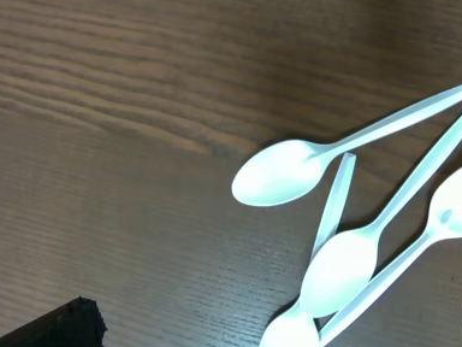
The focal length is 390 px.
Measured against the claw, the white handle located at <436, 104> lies right.
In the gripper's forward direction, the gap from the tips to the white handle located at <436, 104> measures 179 millimeters.
